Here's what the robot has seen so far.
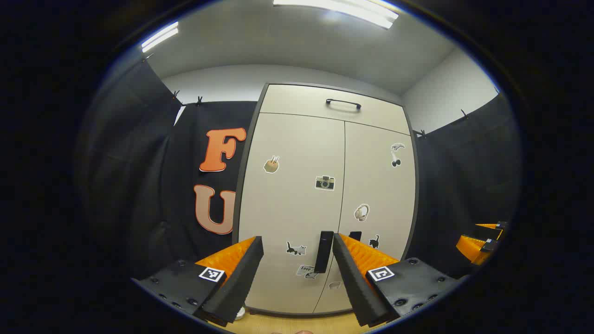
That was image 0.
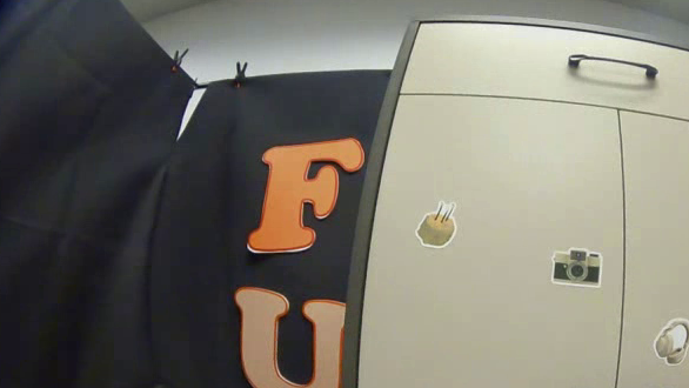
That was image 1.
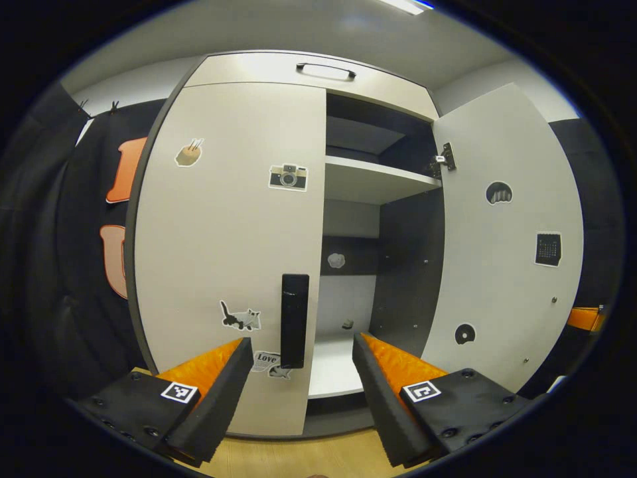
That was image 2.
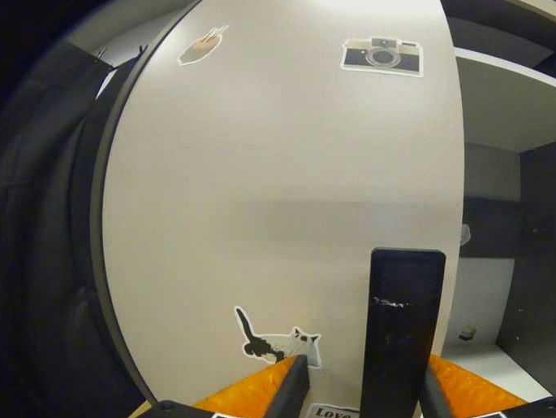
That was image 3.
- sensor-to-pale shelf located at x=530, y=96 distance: 15 cm.
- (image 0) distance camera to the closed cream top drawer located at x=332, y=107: 42 cm.
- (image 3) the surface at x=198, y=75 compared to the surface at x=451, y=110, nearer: The surface at x=451, y=110.
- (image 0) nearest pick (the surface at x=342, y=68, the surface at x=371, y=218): The surface at x=371, y=218.
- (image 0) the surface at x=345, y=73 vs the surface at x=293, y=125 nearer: The surface at x=293, y=125.
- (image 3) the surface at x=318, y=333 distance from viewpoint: 13 cm.
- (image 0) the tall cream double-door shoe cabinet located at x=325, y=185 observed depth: 36 cm.
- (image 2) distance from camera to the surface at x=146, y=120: 52 cm.
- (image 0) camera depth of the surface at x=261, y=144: 39 cm.
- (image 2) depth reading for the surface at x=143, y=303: 21 cm.
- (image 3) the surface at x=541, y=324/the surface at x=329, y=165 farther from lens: The surface at x=541, y=324.
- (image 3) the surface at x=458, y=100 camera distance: 11 cm.
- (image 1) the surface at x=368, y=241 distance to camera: 38 cm.
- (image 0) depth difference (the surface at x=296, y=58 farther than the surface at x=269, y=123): 115 cm.
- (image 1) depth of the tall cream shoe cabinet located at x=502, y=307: 31 cm.
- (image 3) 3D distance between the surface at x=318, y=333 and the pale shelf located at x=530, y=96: 32 cm.
